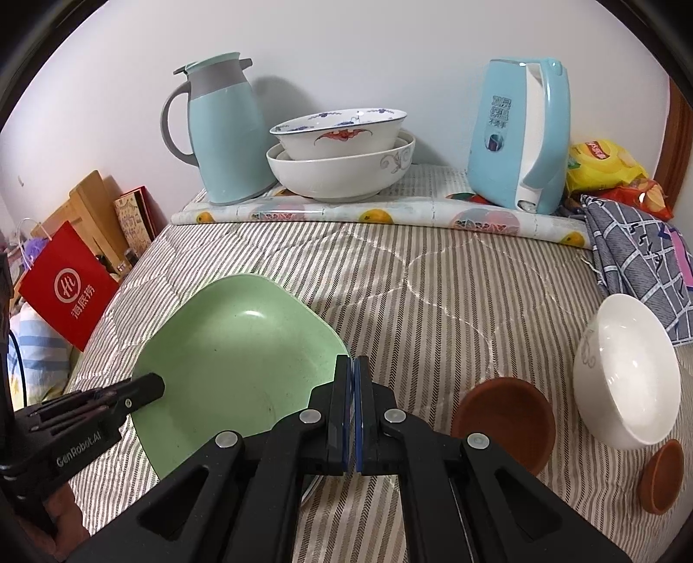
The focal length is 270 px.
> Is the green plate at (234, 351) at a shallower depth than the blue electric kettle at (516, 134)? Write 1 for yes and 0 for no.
1
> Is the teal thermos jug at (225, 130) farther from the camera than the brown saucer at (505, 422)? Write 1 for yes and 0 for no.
1
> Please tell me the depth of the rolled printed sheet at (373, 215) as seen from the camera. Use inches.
11.1
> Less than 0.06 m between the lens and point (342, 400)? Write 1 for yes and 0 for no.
0
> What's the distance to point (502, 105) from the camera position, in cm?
21.2
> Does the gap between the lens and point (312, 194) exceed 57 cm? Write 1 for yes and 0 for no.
0
